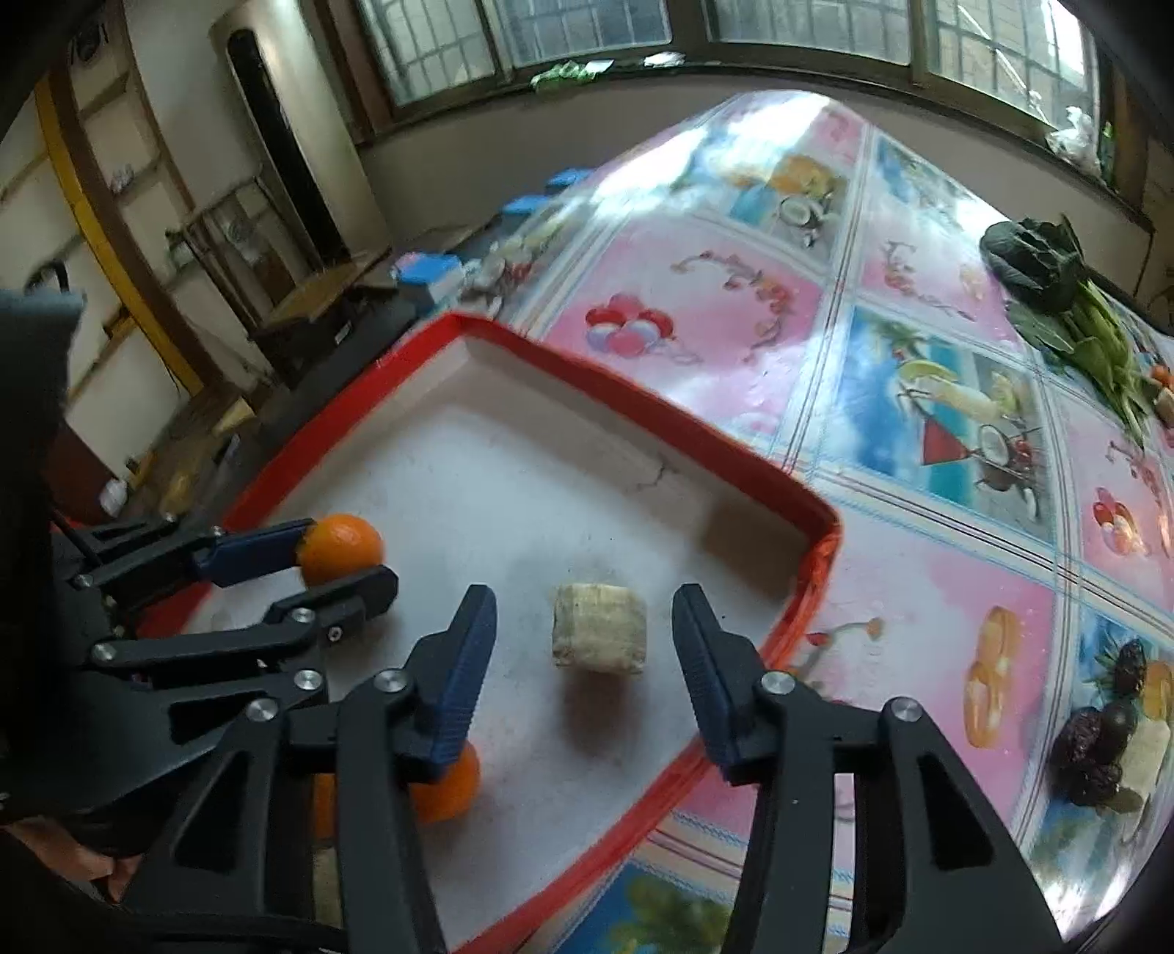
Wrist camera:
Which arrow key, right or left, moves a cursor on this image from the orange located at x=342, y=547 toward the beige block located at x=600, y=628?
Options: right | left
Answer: right
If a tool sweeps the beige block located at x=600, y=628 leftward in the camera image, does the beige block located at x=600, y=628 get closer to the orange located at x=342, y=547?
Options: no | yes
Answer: yes
